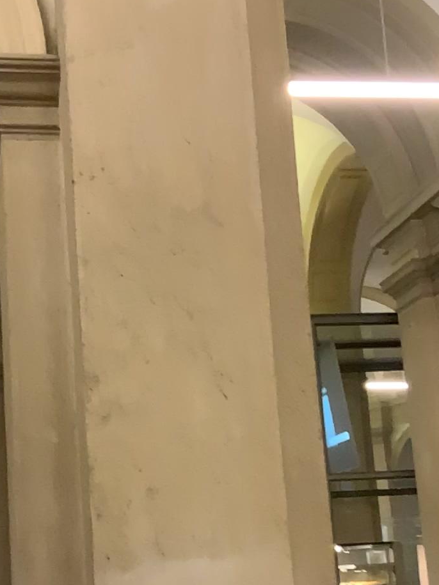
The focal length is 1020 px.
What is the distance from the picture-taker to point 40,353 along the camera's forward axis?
2.85 m

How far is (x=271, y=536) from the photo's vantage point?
2701mm

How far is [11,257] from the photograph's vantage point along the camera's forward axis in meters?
2.95

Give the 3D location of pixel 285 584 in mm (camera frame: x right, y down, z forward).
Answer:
(178, 778, 2695)

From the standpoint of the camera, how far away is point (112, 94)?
293cm

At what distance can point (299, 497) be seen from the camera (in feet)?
9.41

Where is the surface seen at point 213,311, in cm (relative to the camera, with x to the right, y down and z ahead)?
(-2, 5, 282)

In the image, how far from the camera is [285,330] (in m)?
2.92

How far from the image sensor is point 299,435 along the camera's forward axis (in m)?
2.93

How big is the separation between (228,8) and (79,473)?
1.44 metres

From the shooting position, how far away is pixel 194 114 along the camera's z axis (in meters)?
2.97

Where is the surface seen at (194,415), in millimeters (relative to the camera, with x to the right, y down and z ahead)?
(-67, 331, 2725)

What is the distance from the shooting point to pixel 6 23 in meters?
3.08
